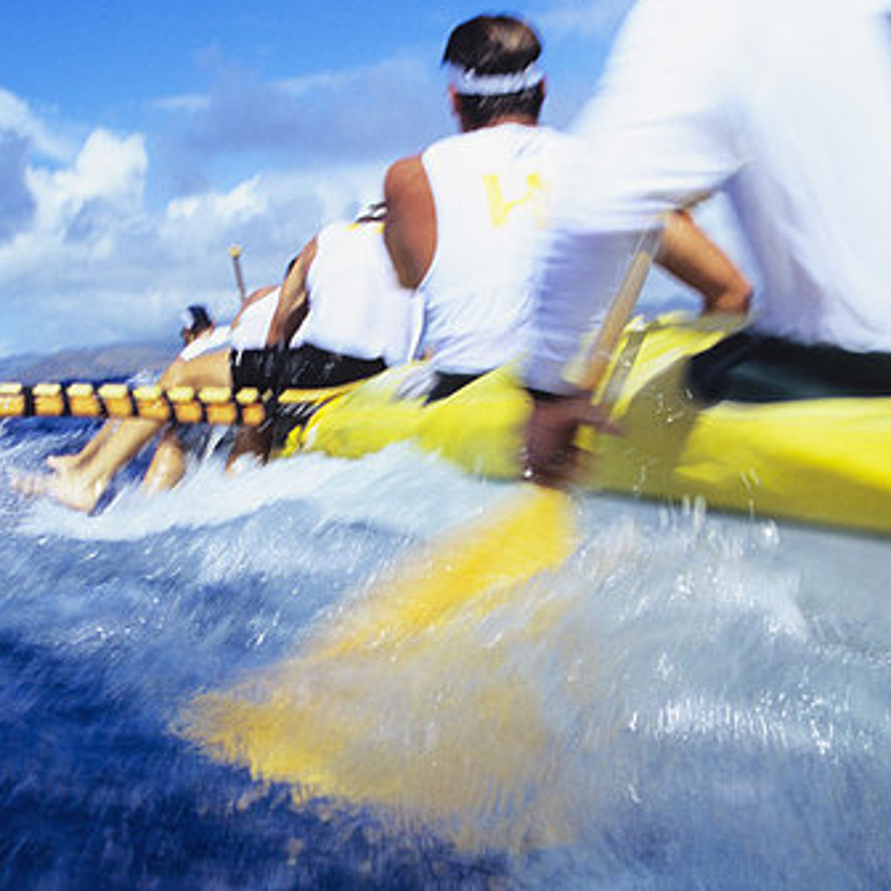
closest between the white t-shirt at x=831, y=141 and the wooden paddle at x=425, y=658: The white t-shirt.
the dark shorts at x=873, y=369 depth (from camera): 141 cm.
